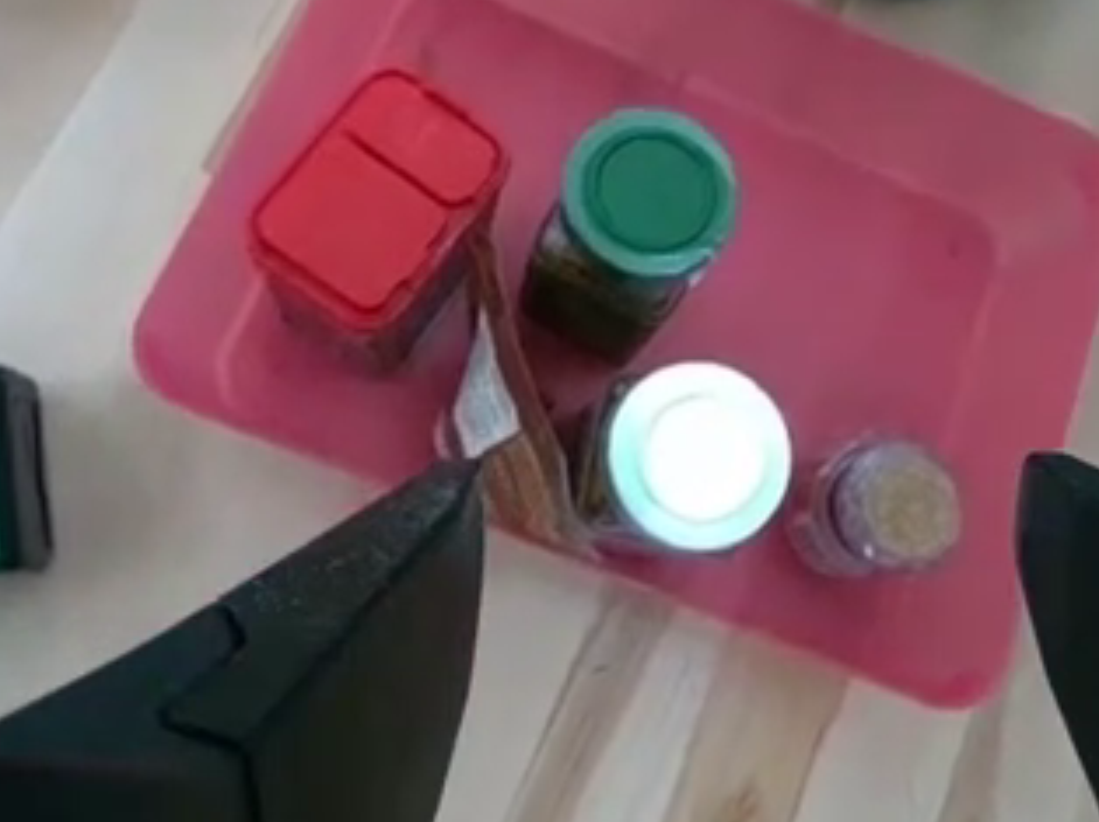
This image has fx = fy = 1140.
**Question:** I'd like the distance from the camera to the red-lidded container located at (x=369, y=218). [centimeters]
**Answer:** 29.1 centimeters

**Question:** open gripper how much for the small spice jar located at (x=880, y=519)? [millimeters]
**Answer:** 49 millimeters

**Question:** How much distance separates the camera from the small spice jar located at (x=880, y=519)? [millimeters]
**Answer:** 326 millimeters

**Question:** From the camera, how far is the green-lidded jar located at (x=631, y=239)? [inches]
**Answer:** 10.9 inches

